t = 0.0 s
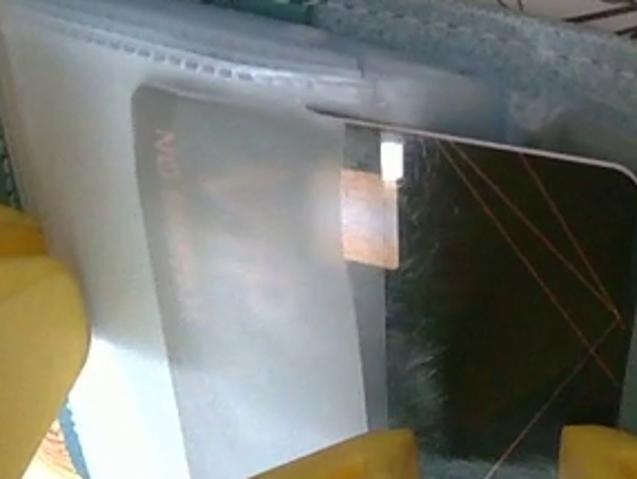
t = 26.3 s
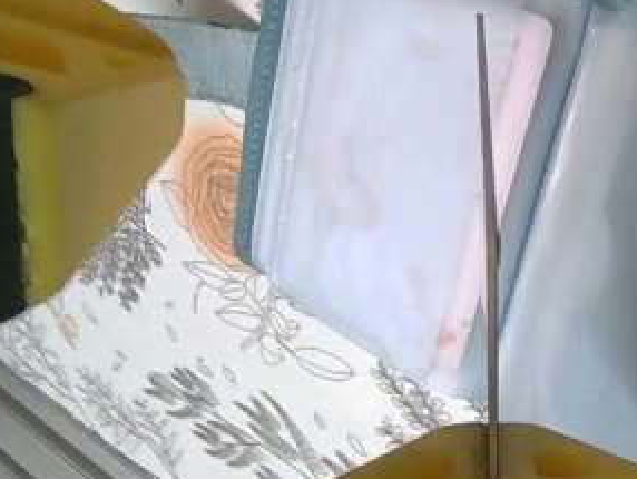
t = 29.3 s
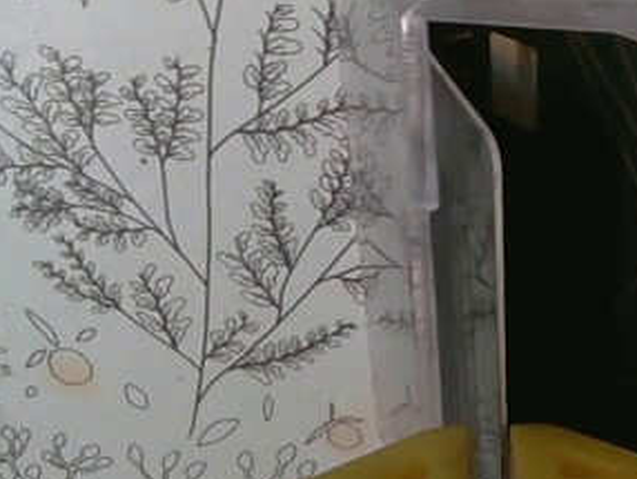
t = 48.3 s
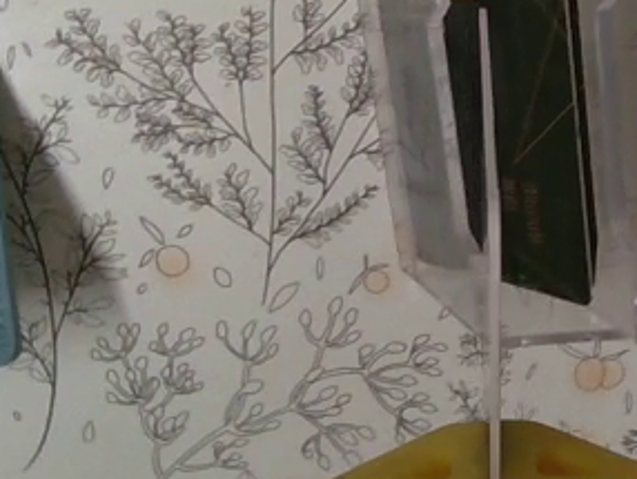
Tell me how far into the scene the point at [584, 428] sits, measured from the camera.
approx. 26.1 cm

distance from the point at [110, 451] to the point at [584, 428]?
approx. 13.8 cm

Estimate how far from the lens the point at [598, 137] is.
approx. 17.4 cm

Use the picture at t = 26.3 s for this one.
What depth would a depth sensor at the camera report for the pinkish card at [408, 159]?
approx. 18.7 cm

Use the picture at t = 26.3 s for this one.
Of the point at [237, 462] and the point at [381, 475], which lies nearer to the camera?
the point at [381, 475]

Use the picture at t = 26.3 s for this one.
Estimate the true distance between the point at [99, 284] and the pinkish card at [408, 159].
approx. 14.7 cm

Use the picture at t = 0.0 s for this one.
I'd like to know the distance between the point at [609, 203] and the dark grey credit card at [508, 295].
approx. 1.5 cm

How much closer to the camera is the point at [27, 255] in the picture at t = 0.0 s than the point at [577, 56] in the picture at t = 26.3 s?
2.5 cm

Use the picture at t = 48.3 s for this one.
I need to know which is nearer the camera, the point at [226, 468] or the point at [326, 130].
the point at [326, 130]

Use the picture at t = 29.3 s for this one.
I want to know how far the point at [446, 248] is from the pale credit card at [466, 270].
approx. 0.4 cm

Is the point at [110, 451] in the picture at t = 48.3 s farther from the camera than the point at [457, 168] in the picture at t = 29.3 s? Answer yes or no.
yes

